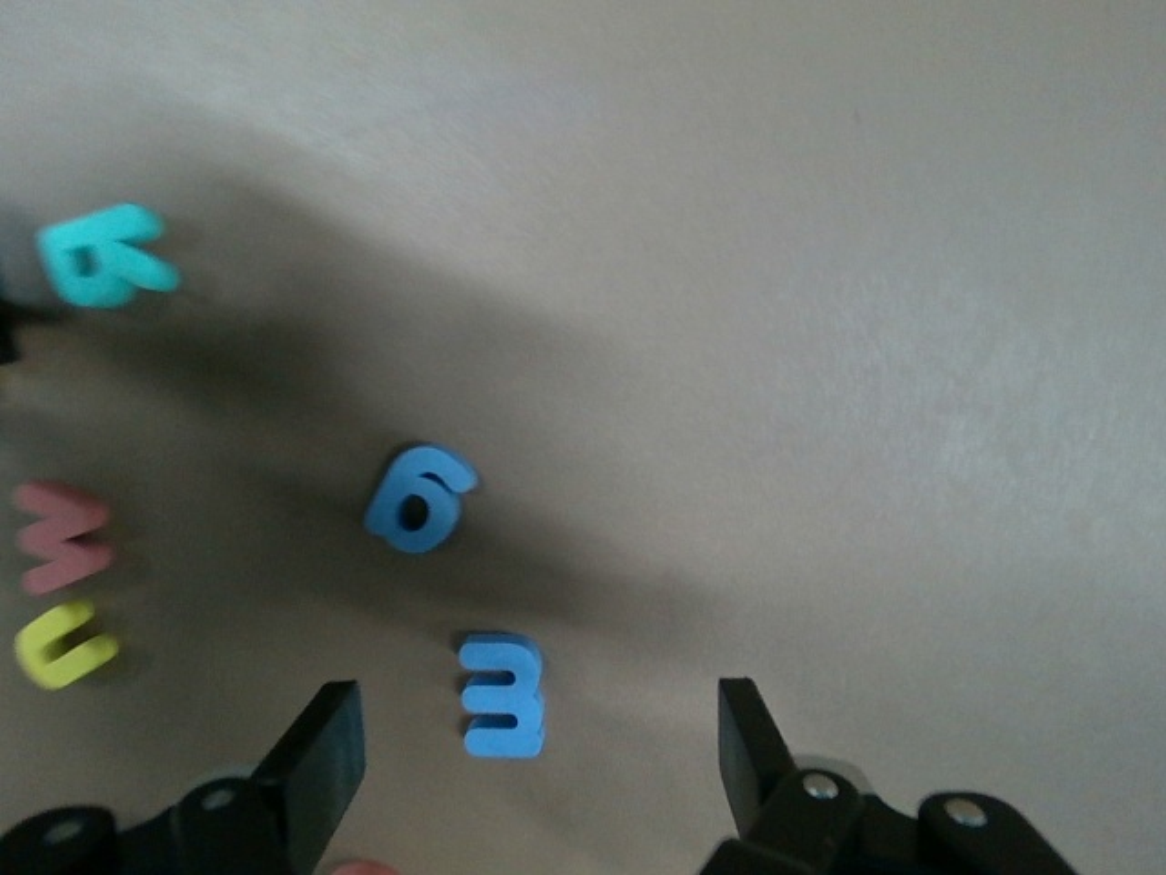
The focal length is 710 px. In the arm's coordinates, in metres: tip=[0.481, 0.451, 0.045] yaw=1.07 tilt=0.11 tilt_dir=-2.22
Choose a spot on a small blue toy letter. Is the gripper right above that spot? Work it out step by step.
Small blue toy letter: pixel (500, 693)
Where the gripper would land: (568, 621)
Offset right in the picture ≈ -0.021 m
Offset up in the picture ≈ -0.020 m
Picture right, in the arm's axes = (cos(yaw), sin(yaw)) = (cos(1.07), sin(1.07)) = (0.480, 0.877)
Picture up, in the arm's axes = (-sin(yaw), cos(yaw)) = (-0.877, 0.480)
Move = offset right · picture right + offset up · picture up = -0.021 · (0.480, 0.877) + (-0.020) · (-0.877, 0.480) = (0.007, -0.028) m
Goal = tip + move = (0.481, 0.451) + (0.007, -0.028) = (0.488, 0.423) m
Length of the move = √(0.007² + (-0.028)²) = 0.029 m
Lined up (within 0.02 m)? 0.029 ≥ 0.02, so no
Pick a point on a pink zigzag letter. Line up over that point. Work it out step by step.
Pink zigzag letter: pixel (70, 511)
Where the gripper would land: (568, 621)
Offset right in the picture ≈ -0.156 m
Offset up in the picture ≈ 0.034 m
Picture right, in the arm's axes = (cos(yaw), sin(yaw)) = (cos(1.07), sin(1.07)) = (0.480, 0.877)
Picture up, in the arm's axes = (-sin(yaw), cos(yaw)) = (-0.877, 0.480)
Move = offset right · picture right + offset up · picture up = -0.156 · (0.480, 0.877) + 0.034 · (-0.877, 0.480) = (-0.105, -0.120) m
Goal = tip + move = (0.481, 0.451) + (-0.105, -0.120) = (0.376, 0.331) m
Length of the move = √((-0.105)² + (-0.120)²) = 0.159 m
Already lined up (within 0.02 m)? 0.159 ≥ 0.02, so no
